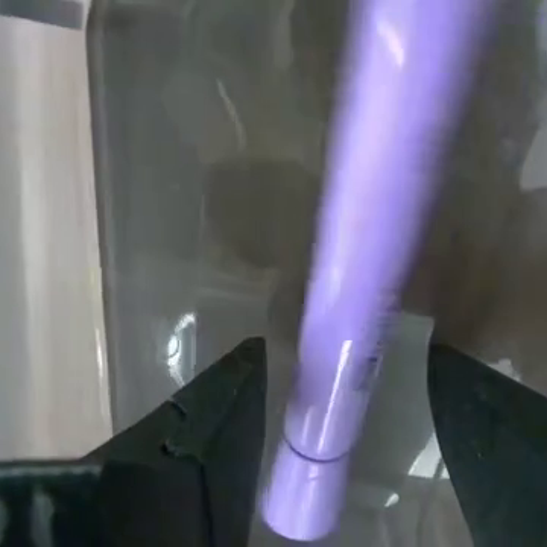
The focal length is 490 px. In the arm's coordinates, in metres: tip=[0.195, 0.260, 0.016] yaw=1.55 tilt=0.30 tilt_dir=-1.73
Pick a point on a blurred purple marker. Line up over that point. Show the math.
Blurred purple marker: at (341, 289)
Going straight down, the gripper lands at: (353, 363)
Error right in the image ~ 0.000 m
Error up in the image ~ 0.021 m
Image right, in the arm's axes = (cos(yaw), sin(yaw)) = (cos(1.55), sin(1.55)) = (0.021, 1.000)
Image up, in the arm's axes = (-sin(yaw), cos(yaw)) = (-1.000, 0.021)
Move = error right * image right + error up * image up = 0.000 * (0.021, 1.000) + 0.021 * (-1.000, 0.021) = (-0.021, 0.000) m
Target = tip + move = (0.195, 0.260) + (-0.021, 0.000) = (0.174, 0.260) m
Distance to move = sqrt((-0.021)**2 + 0.000**2) = 0.021 m
Already lined up (within 0.02 m)? 0.021 >= 0.02, so no
